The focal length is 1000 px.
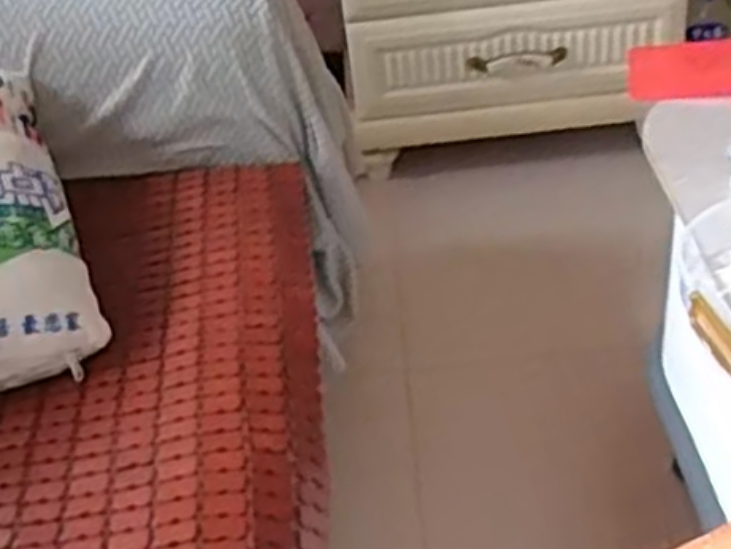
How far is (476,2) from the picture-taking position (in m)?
1.500

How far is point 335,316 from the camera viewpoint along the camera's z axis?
120.8cm

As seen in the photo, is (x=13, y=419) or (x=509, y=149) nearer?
(x=13, y=419)

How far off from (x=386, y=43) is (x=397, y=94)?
3.49 inches

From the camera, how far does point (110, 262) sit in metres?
0.944

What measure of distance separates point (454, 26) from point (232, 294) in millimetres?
806

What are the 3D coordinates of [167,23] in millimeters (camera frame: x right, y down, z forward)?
(-207, -263, 1027)

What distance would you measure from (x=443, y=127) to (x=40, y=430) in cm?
100.9

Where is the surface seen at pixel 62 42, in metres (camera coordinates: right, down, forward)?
(-0.315, -0.241, 1.018)

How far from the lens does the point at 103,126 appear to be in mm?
1041

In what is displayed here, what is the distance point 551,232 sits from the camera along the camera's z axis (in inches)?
63.84

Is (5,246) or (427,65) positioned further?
(427,65)

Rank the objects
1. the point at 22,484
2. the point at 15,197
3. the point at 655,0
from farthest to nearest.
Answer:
the point at 655,0, the point at 15,197, the point at 22,484

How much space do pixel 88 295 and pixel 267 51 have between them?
0.363 metres

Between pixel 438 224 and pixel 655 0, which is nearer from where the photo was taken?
pixel 655 0

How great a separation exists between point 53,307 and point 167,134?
31.4 centimetres

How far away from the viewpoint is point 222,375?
79.2 centimetres

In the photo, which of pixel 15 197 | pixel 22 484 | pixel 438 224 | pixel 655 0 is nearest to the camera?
pixel 22 484

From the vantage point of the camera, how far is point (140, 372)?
2.665 feet

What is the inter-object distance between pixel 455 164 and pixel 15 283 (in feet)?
3.370

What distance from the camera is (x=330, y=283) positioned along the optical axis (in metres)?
1.185

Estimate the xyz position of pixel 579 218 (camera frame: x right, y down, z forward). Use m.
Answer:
(0.341, -0.092, 1.613)

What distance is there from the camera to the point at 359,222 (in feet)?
4.044
